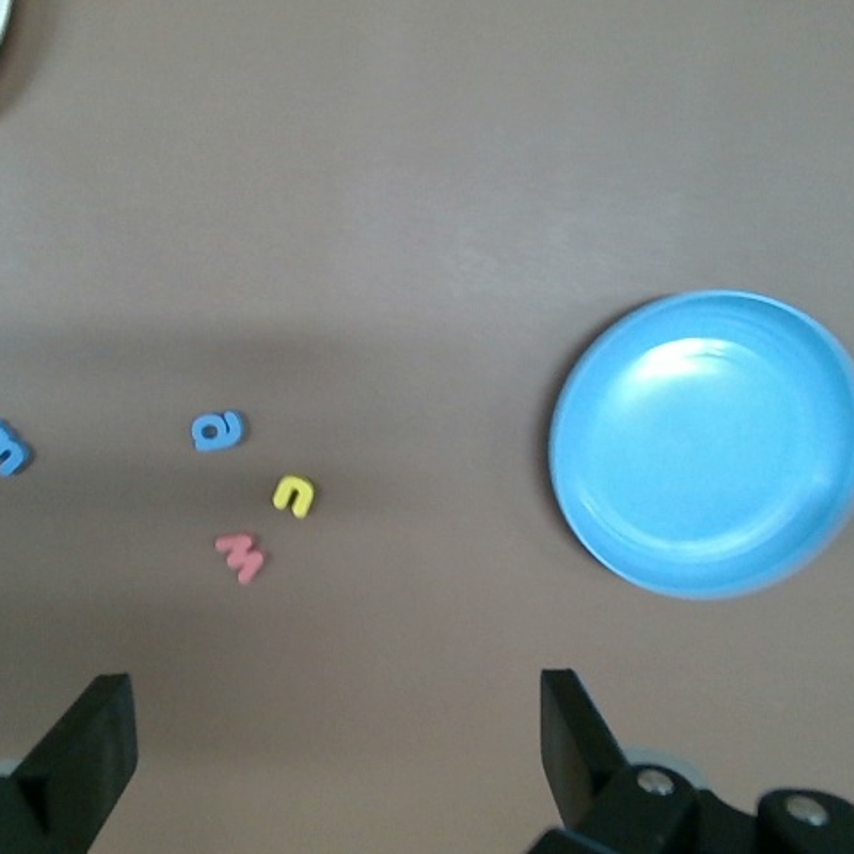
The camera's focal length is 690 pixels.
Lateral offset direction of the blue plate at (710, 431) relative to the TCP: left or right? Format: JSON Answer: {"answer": "right"}
